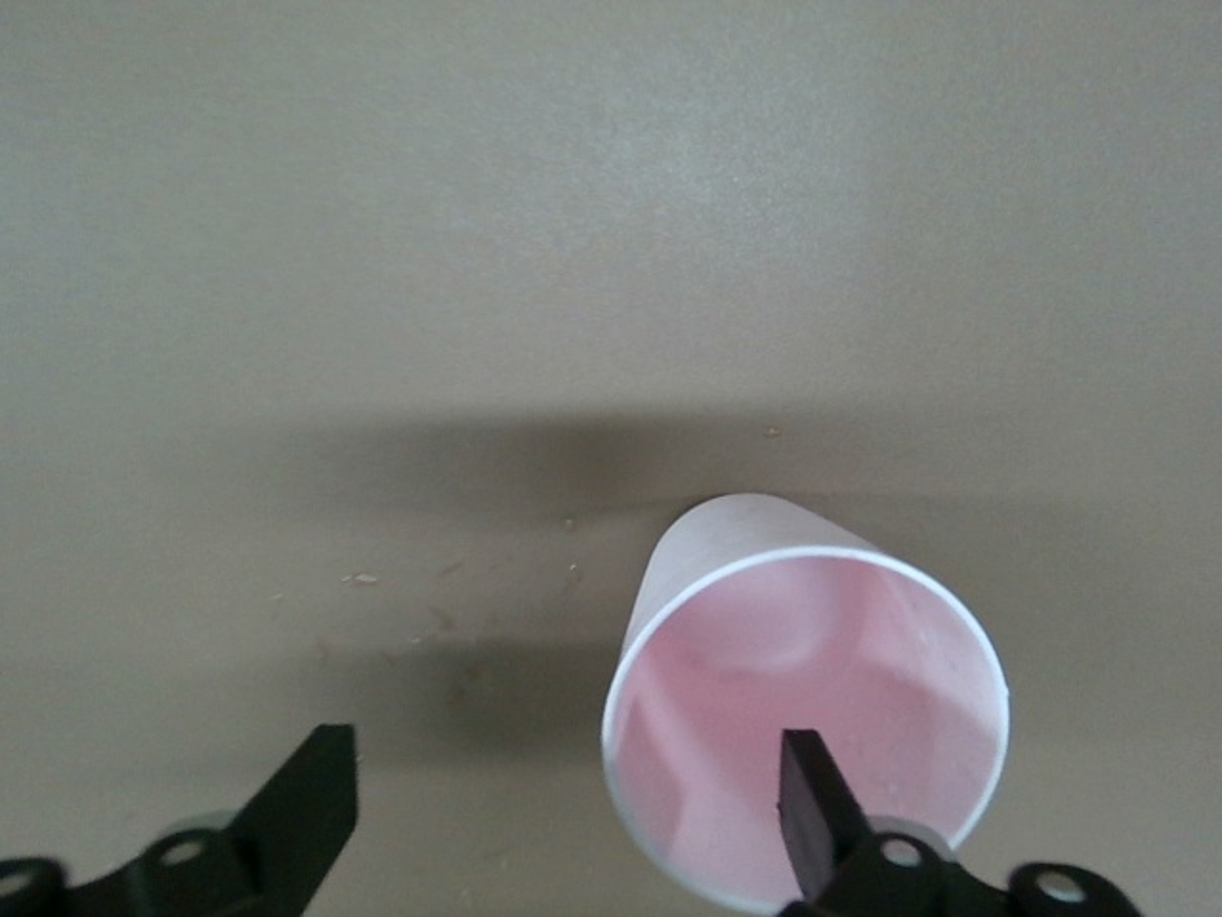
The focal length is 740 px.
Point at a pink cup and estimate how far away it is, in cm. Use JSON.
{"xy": [774, 621], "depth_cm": 21.7}
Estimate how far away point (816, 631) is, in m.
0.214
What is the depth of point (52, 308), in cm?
19.6
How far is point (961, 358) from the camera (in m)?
0.200
